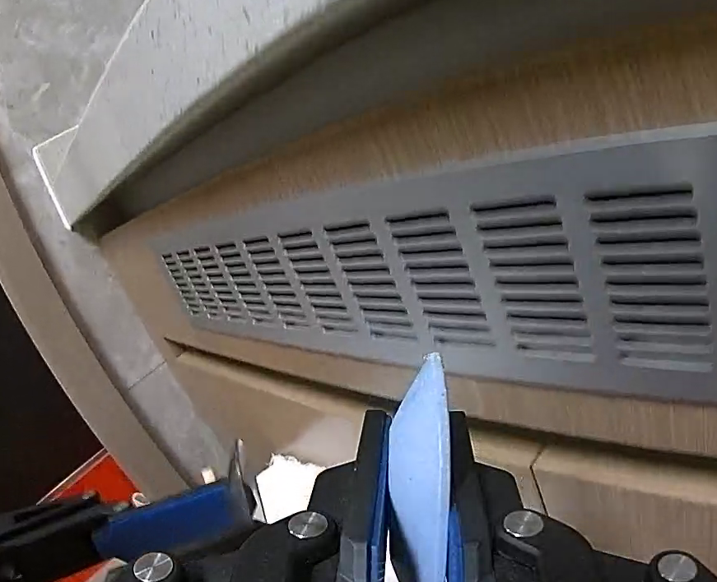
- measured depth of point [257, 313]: 0.305 metres
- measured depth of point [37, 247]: 0.492 metres
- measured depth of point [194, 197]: 0.283 metres
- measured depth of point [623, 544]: 0.188 metres
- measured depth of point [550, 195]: 0.126 metres
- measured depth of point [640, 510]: 0.170 metres
